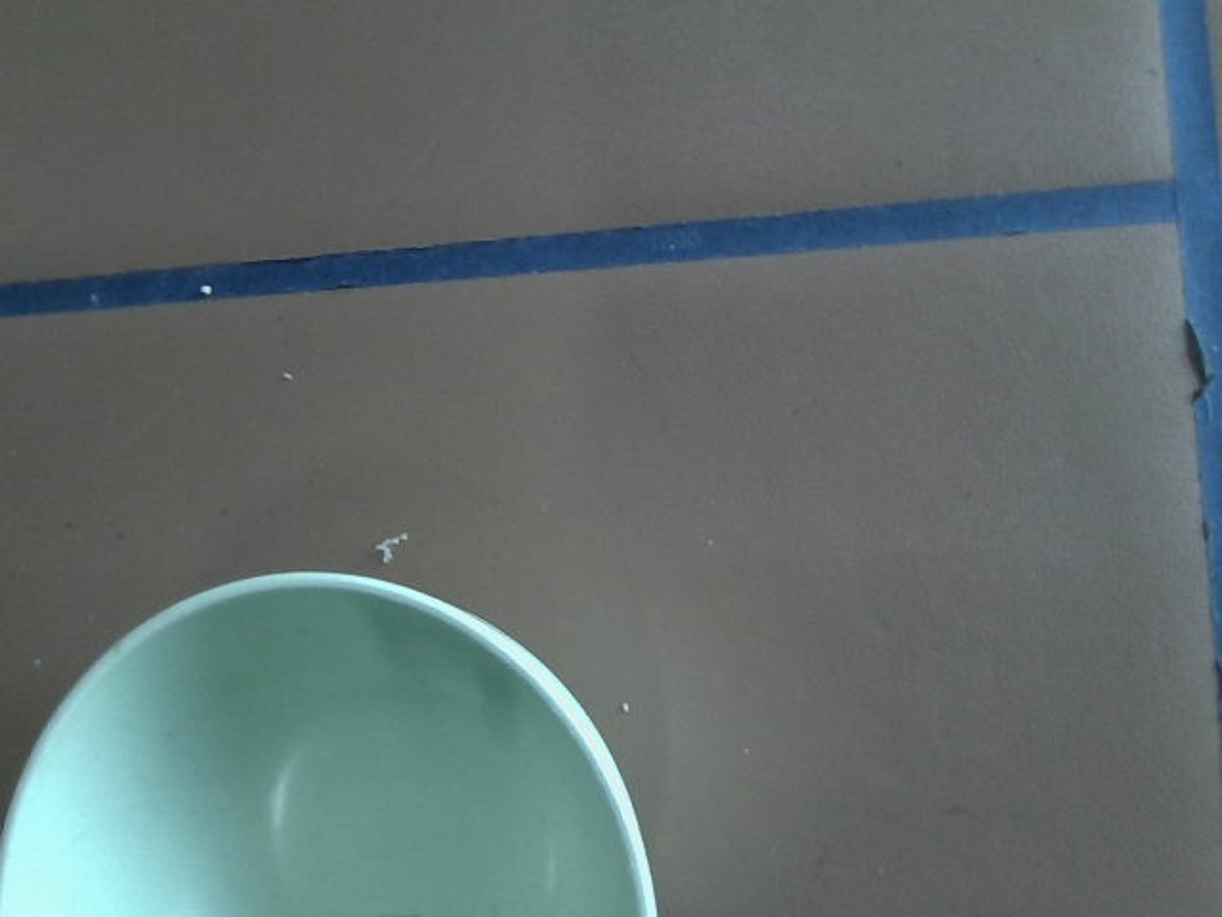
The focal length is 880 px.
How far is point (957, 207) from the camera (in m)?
0.213
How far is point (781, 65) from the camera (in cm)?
22.2
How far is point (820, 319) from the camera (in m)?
0.216
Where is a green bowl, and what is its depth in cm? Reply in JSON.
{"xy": [302, 744], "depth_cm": 22.0}
